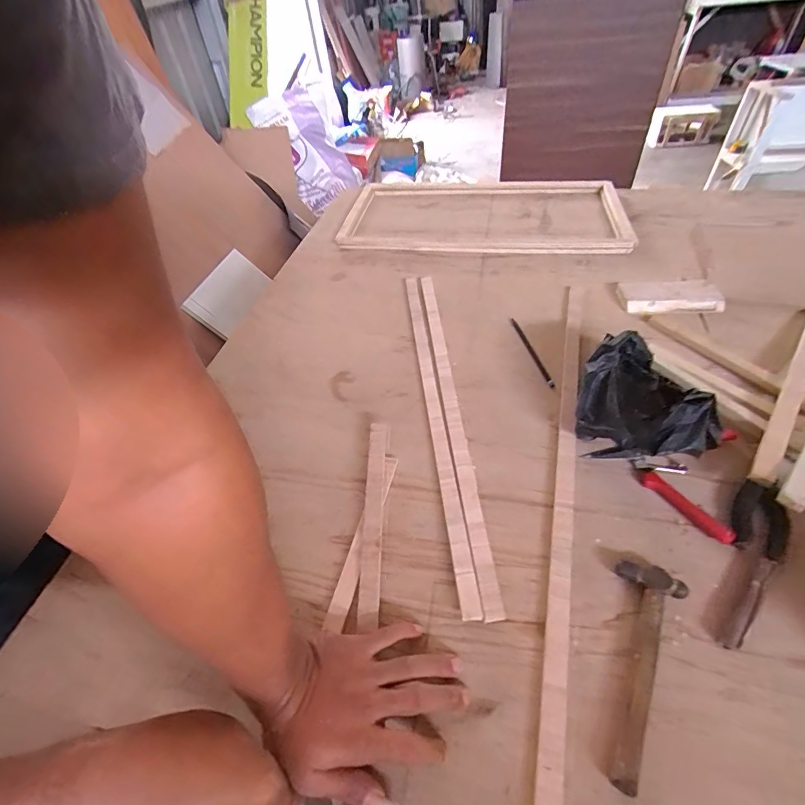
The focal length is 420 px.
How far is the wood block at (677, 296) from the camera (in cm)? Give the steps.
Opposite edges: (619, 300), (722, 296)
Real size across the line of sight ≈ 18.0 cm
Apparent size = √((722 - 619)² + (300 - 296)²) = 103 px
Distance from the camera = focal length × real size / apparent size = 420 × 18.0 / 103 = 73.4 cm
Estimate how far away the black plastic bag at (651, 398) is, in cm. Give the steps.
Opposite edges: (575, 426), (722, 427)
Real size across the line of sight ≈ 18.6 cm
Apparent size = √((722 - 575)² + (427 - 426)²) = 147 px
Distance from the camera = focal length × real size / apparent size = 420 × 18.6 / 147 = 53.1 cm
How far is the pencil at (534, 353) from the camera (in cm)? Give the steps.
Opposite edges: (510, 318), (554, 389)
Real size across the line of sight ≈ 13.6 cm
Apparent size = √((554 - 510)² + (389 - 318)²) = 84 px
Distance from the camera = focal length × real size / apparent size = 420 × 13.6 / 84 = 68.0 cm
